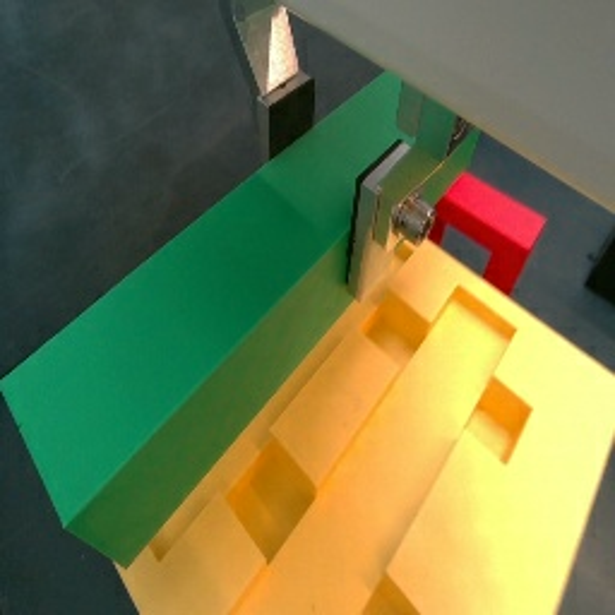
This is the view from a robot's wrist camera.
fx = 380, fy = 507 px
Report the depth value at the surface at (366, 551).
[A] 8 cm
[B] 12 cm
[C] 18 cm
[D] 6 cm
C
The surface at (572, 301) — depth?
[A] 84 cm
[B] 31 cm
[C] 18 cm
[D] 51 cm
B
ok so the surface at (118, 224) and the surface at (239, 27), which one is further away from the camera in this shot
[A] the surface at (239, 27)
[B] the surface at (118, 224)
B
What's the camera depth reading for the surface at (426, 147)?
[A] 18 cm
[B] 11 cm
B
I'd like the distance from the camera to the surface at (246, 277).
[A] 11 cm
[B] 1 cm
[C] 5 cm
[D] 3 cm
A
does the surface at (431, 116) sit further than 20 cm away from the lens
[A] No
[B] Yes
A
